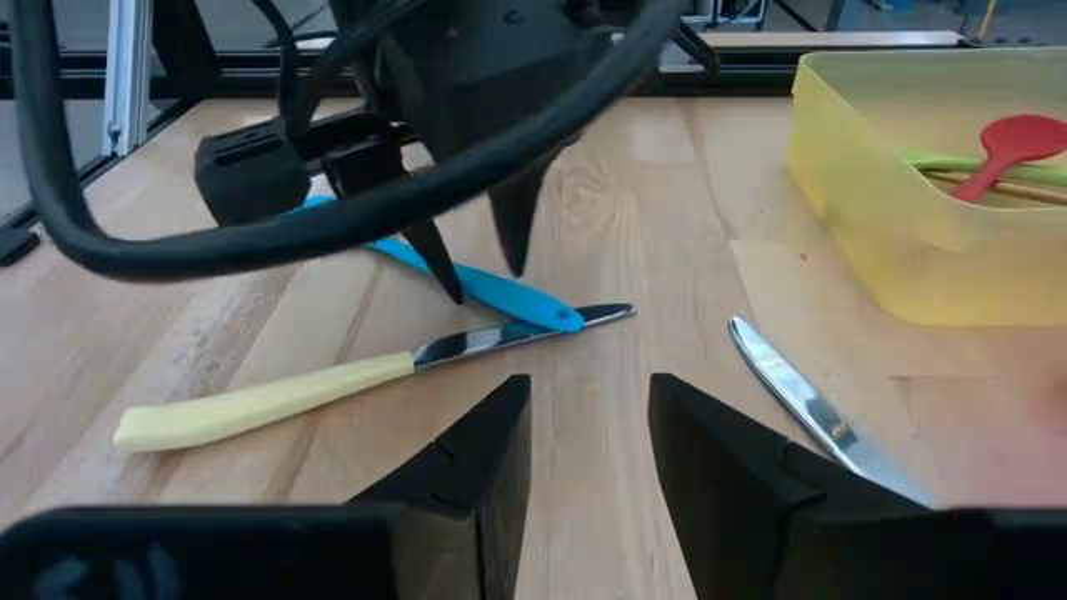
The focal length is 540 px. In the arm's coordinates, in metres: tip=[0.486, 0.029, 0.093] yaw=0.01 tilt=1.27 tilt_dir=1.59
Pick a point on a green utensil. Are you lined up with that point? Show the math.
Green utensil: at (1036, 174)
Going straight down, the gripper lands at: (584, 596)
Gap right in the picture ≈ 0.284 m
Gap up in the picture ≈ 0.226 m
Picture right, in the arm's axes = (cos(yaw), sin(yaw)) = (cos(0.01), sin(0.01)) = (1.000, 0.010)
Picture up, in the arm's axes = (-sin(yaw), cos(yaw)) = (-0.010, 1.000)
Move = gap right × picture right + gap up × picture up = 0.284 × (1.000, 0.010) + 0.226 × (-0.010, 1.000) = (0.282, 0.229) m
New position = tip + move = (0.486, 0.029) + (0.282, 0.229) = (0.768, 0.258) m
Length of the move = √(0.282² + 0.229²) = 0.363 m
Lined up (within 0.02 m)? 0.363 ≥ 0.02, so no
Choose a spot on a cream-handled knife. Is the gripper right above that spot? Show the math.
Cream-handled knife: at (187, 424)
Going straight down, the gripper lands at: (584, 596)
Gap right in the picture ≈ -0.145 m
Gap up in the picture ≈ 0.056 m
Picture right, in the arm's axes = (cos(yaw), sin(yaw)) = (cos(0.01), sin(0.01)) = (1.000, 0.010)
Picture up, in the arm's axes = (-sin(yaw), cos(yaw)) = (-0.010, 1.000)
Move = gap right × picture right + gap up × picture up = -0.145 × (1.000, 0.010) + 0.056 × (-0.010, 1.000) = (-0.146, 0.055) m
New position = tip + move = (0.486, 0.029) + (-0.146, 0.055) = (0.340, 0.084) m
Length of the move = √((-0.146)² + 0.055²) = 0.156 m
Lined up (within 0.02 m)? 0.156 ≥ 0.02, so no
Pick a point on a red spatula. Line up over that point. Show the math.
Red spatula: at (1024, 139)
Going straight down, the gripper lands at: (584, 596)
Gap right in the picture ≈ 0.285 m
Gap up in the picture ≈ 0.247 m
Picture right, in the arm's axes = (cos(yaw), sin(yaw)) = (cos(0.01), sin(0.01)) = (1.000, 0.010)
Picture up, in the arm's axes = (-sin(yaw), cos(yaw)) = (-0.010, 1.000)
Move = gap right × picture right + gap up × picture up = 0.285 × (1.000, 0.010) + 0.247 × (-0.010, 1.000) = (0.283, 0.250) m
New position = tip + move = (0.486, 0.029) + (0.283, 0.250) = (0.769, 0.279) m
Length of the move = √(0.283² + 0.250²) = 0.378 m
Lined up to begin with (within 0.02 m)? 0.378 ≥ 0.02, so no
